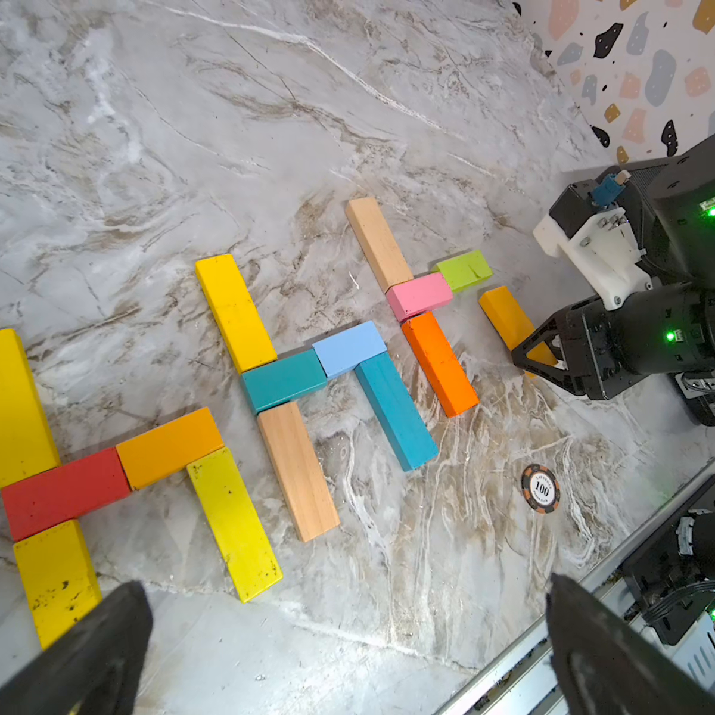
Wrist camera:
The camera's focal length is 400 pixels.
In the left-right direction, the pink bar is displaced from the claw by 71 millimetres to the right.
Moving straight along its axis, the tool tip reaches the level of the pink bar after 300 millimetres.
